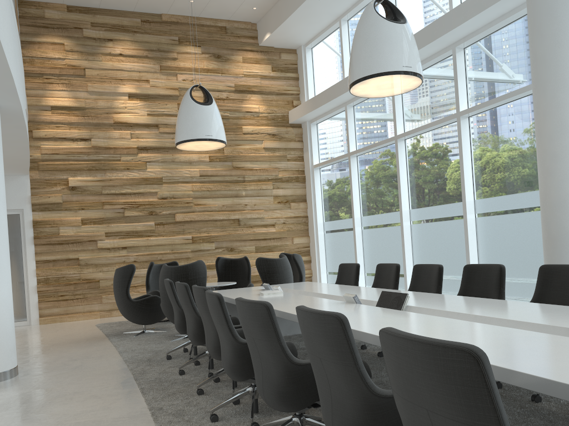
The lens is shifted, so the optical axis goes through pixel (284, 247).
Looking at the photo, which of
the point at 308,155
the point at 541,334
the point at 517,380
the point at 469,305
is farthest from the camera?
the point at 308,155

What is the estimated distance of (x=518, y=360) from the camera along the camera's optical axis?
2.00 metres

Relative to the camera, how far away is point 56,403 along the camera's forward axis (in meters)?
4.41

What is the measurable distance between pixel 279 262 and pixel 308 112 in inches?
203

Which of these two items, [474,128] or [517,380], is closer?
[517,380]

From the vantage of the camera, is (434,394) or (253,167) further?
(253,167)

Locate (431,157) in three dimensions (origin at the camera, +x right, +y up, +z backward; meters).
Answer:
(2.57, 1.58, -8.63)

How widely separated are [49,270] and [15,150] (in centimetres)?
315

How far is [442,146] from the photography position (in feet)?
27.5

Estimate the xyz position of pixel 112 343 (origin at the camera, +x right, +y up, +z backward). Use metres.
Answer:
(-2.54, -1.43, -7.28)

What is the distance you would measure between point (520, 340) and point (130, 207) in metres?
9.62

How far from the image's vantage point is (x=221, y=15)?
1137 centimetres

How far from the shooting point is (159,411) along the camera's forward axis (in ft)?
12.9

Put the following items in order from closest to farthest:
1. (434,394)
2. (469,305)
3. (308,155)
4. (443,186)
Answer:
(434,394), (469,305), (443,186), (308,155)

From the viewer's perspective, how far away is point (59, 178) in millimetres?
10323

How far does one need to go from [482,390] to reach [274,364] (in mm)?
1618

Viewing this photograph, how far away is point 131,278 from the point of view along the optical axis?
7.69 m

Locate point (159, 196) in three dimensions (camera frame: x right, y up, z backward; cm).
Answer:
(-280, 114, -1100)

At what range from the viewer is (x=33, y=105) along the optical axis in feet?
33.4

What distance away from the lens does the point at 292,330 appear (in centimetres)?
694

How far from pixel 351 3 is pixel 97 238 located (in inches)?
284

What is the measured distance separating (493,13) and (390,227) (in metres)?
4.20

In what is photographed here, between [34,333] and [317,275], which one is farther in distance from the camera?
[317,275]
